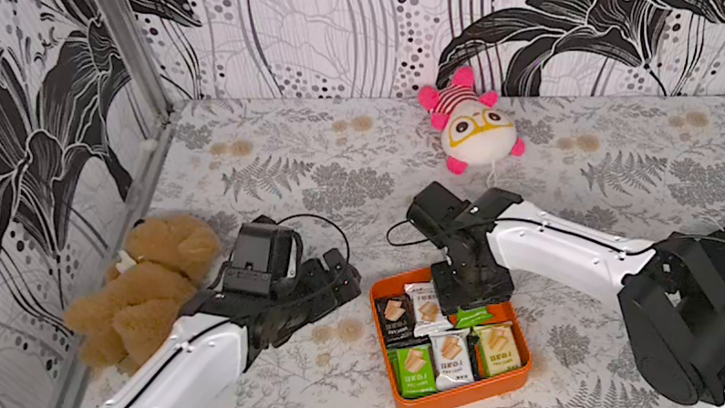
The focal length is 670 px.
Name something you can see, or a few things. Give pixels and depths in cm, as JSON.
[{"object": "tan teddy bear plush", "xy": [167, 254], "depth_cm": 93.0}, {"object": "white pink owl plush", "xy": [473, 130], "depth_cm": 109.8}]
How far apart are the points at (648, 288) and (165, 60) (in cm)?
97.3
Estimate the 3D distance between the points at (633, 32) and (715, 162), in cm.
26.6
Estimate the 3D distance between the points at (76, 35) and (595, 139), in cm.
85.7
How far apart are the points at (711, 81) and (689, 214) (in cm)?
31.0
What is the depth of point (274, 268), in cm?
71.0
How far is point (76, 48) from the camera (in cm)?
100.8
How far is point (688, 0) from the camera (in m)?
1.116
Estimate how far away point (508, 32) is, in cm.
117.1
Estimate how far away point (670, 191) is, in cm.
111.2
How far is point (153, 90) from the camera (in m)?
1.212
